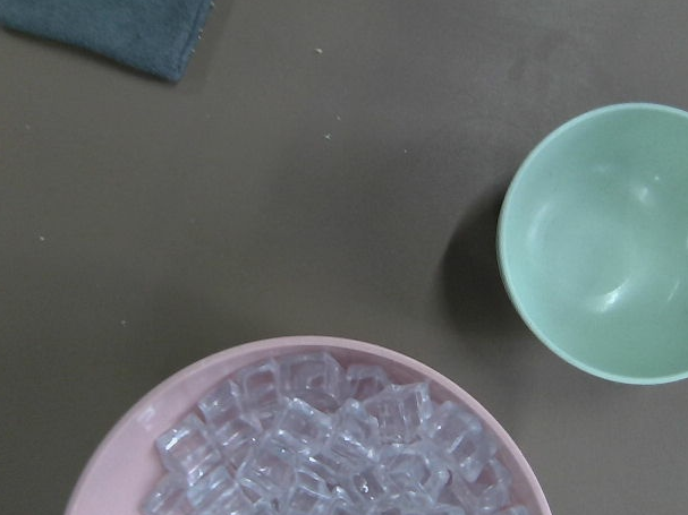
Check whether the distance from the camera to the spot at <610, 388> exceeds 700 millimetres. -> No
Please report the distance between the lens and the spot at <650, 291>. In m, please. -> Looks like 0.289 metres.
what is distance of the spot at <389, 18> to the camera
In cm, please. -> About 31.5 centimetres from the camera.
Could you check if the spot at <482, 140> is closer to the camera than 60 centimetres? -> Yes
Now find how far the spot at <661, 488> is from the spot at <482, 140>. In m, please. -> roughly 0.226 metres
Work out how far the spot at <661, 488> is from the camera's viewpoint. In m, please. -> 0.298 metres or so.
